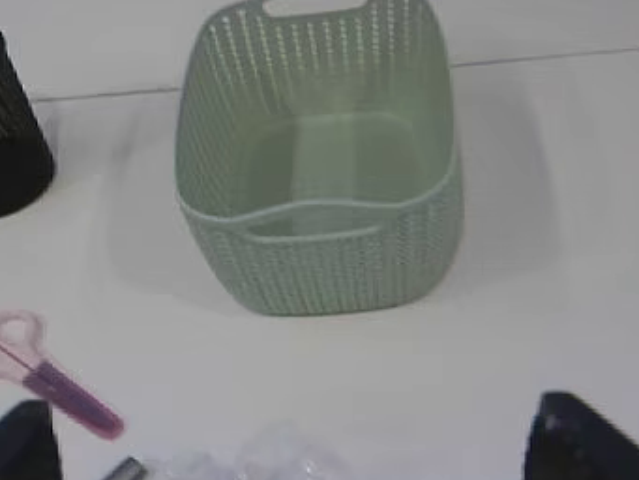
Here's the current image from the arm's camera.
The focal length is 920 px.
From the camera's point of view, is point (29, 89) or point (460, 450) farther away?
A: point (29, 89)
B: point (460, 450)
A
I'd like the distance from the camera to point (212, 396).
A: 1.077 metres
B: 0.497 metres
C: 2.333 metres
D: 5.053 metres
B
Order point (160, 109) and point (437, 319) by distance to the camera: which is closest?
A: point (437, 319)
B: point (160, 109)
A
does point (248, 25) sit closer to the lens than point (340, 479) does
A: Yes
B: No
B
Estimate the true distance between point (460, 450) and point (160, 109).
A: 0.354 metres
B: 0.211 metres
A
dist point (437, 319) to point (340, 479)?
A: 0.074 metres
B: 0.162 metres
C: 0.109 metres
C
